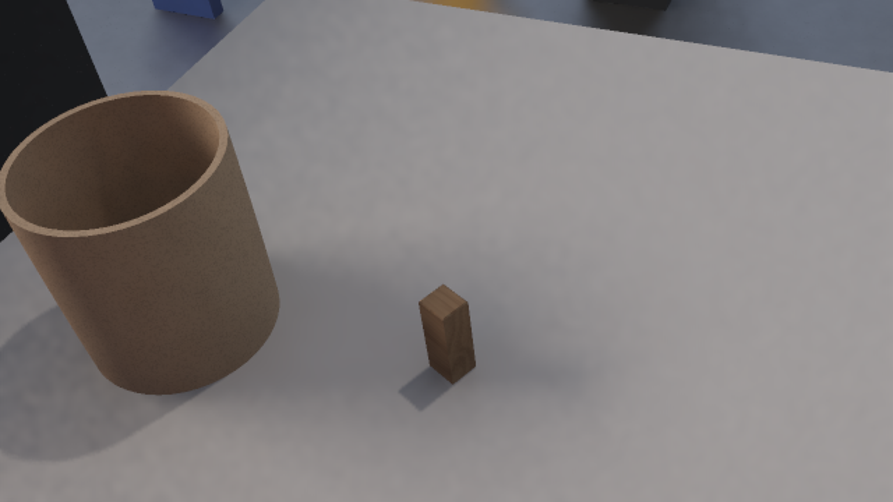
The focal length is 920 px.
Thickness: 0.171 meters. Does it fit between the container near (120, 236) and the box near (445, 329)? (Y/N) N
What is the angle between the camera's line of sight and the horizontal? approximately 44°
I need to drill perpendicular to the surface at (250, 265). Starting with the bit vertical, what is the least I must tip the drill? approximately 89°
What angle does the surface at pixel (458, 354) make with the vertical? approximately 0°
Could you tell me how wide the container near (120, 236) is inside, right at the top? approximately 0.115 meters
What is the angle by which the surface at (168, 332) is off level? approximately 89°
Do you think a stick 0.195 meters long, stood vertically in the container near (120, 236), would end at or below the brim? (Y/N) N
